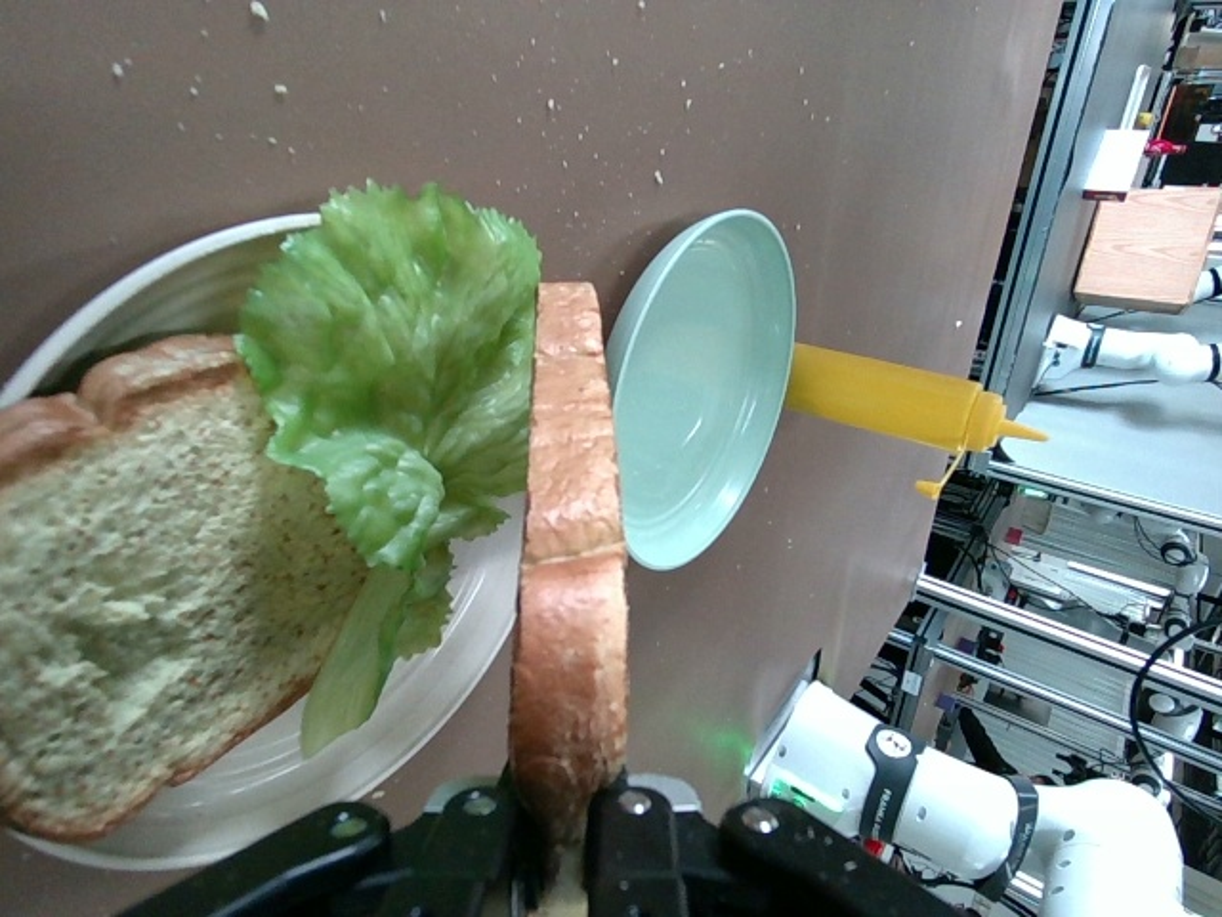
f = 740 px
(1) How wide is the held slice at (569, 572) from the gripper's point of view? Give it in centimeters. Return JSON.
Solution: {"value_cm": 1.8}
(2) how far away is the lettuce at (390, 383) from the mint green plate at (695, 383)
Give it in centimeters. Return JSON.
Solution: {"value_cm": 26.3}
